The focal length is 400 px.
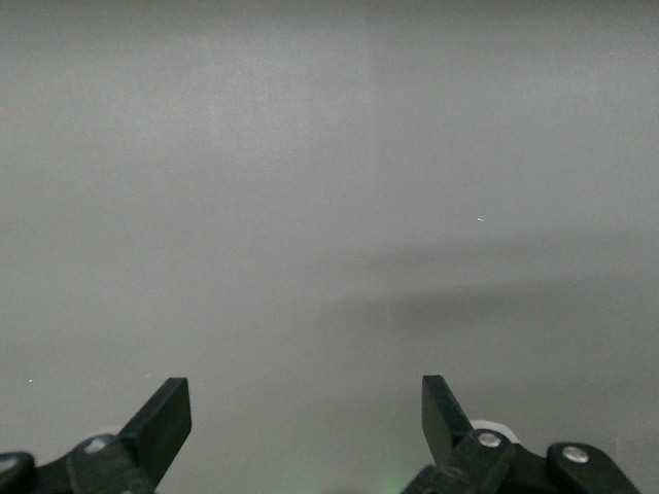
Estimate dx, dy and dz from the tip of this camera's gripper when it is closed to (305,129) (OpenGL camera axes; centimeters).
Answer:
(-2.6, 22.5, -36.8)

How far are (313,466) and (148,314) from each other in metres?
0.357

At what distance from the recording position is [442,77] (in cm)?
51.6

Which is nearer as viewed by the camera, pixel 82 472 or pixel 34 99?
pixel 82 472

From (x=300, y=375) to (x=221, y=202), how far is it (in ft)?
0.929

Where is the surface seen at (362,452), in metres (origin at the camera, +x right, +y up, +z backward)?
(0.048, -0.322, -0.637)

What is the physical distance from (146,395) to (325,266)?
1.152ft

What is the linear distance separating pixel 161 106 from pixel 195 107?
0.046 meters

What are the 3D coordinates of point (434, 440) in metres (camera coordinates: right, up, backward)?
(0.034, -0.064, -0.134)

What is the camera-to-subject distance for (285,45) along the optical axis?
51.0 cm

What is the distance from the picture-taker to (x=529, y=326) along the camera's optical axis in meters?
0.589

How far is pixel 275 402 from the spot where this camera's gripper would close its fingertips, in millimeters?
494

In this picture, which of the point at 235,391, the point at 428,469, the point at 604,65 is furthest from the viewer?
the point at 235,391

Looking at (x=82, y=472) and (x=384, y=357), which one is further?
(x=384, y=357)

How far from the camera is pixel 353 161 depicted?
21.28 inches

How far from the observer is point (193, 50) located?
0.513 meters

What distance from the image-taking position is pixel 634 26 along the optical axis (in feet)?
1.643

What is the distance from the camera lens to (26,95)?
52.6 centimetres

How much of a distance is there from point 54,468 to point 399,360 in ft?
1.762

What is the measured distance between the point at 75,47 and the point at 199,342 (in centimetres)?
43.1

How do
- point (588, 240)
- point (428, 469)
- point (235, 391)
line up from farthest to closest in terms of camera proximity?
1. point (235, 391)
2. point (588, 240)
3. point (428, 469)

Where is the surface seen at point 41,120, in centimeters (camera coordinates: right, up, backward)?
(-39.2, 17.6, -53.3)

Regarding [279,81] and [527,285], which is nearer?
[279,81]

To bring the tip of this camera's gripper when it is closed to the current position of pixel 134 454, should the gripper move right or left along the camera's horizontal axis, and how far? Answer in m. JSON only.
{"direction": "left", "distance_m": 0.046}

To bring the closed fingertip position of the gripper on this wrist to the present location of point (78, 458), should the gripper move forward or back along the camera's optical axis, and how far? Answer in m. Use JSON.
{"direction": "back", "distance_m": 0.062}

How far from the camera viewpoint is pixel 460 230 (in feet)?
1.835

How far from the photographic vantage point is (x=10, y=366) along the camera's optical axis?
61.2cm
